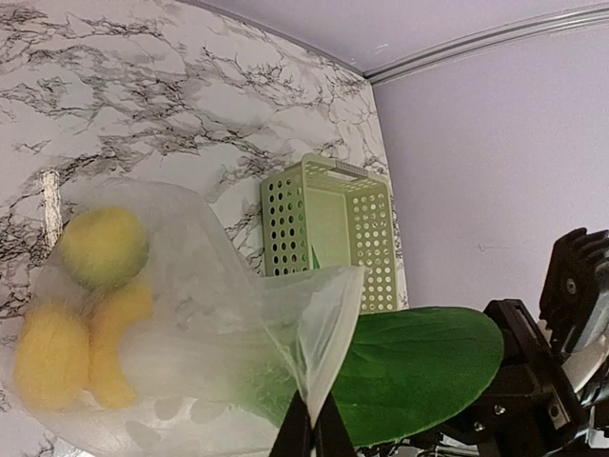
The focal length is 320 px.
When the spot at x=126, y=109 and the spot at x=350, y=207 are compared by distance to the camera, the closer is the spot at x=126, y=109.
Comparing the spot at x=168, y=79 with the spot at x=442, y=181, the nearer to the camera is the spot at x=168, y=79.
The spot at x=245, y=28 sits 41.3 centimetres from the camera.
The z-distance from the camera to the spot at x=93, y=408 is 20.2 centimetres.
